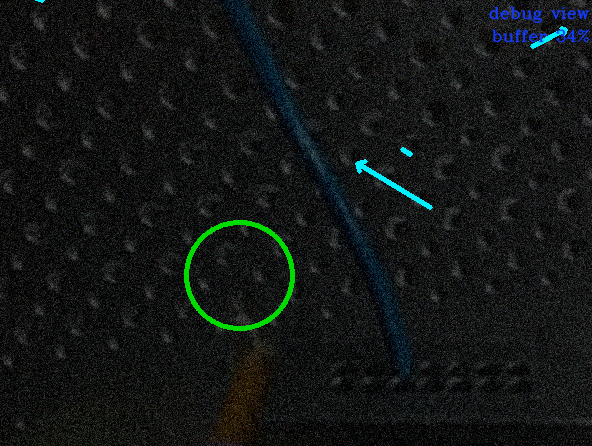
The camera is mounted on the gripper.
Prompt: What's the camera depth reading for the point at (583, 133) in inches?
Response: 11.7 inches

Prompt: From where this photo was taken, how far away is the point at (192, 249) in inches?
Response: 13.2 inches

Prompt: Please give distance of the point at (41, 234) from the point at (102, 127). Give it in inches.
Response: 2.0 inches

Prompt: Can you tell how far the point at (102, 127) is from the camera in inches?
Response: 12.4 inches

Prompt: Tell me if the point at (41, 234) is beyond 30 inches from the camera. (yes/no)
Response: No

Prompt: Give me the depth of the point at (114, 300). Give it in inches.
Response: 13.7 inches

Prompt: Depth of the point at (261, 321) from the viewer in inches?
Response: 13.7 inches

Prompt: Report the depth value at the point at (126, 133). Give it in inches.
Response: 12.4 inches

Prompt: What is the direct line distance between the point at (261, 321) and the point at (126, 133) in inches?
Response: 3.3 inches

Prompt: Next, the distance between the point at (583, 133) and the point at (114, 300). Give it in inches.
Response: 6.9 inches

